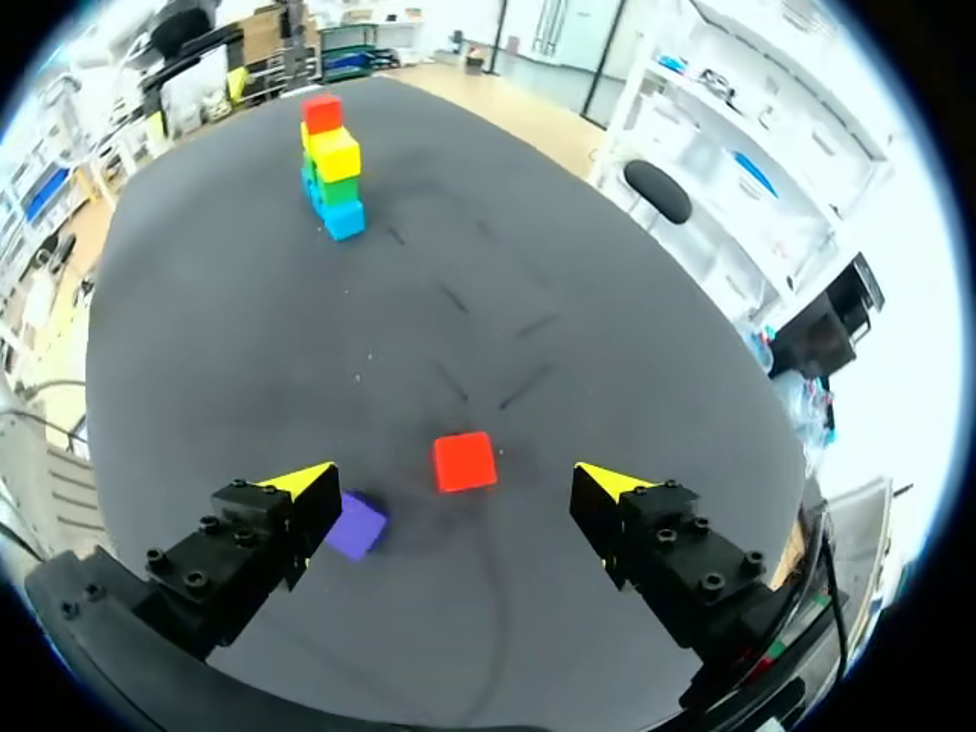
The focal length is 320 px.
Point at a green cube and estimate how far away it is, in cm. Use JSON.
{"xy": [340, 191], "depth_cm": 23.6}
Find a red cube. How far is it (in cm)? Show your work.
Position in the image: (462, 456)
Edge pixels: (435, 466), (493, 458)
Size in the image = √((493 − 435)² + (466 − 458)²) = 59 px
True size ≈ 3.2 cm
Depth = focal length × true size ÷ size in the image = 320 × 3.2 ÷ 59 = 17.4 cm
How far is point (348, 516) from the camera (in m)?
0.14
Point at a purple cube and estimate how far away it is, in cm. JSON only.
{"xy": [357, 529], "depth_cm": 14.1}
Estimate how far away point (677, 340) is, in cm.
27.6
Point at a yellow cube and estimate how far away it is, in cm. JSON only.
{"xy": [333, 151], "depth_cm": 20.0}
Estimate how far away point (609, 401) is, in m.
0.23
